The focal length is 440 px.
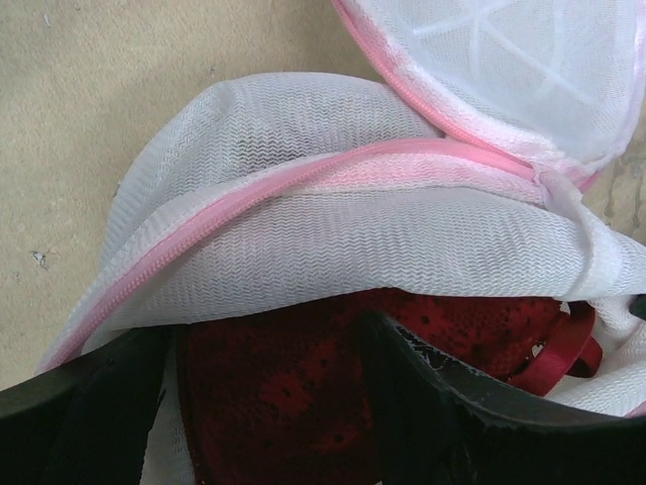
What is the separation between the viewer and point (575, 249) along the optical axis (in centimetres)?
11.4

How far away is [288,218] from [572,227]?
0.246 ft

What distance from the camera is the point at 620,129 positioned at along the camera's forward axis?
0.621 ft

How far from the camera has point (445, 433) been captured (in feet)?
0.241

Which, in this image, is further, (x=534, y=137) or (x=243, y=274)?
(x=534, y=137)

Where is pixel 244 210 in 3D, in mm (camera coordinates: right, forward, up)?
(-20, 108, 8)

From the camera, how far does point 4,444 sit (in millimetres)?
55

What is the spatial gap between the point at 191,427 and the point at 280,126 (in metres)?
0.091

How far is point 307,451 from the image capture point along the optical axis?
135 millimetres

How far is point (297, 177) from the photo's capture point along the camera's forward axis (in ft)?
0.351

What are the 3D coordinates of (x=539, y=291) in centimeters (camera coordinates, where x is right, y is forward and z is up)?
(5.4, 11.2, -1.2)

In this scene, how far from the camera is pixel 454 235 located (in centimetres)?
11.0

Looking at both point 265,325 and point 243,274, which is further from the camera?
point 265,325

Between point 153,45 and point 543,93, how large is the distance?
0.160 meters

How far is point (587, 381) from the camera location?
0.465 ft

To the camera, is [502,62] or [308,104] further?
[502,62]

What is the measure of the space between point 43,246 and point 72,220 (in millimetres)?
13
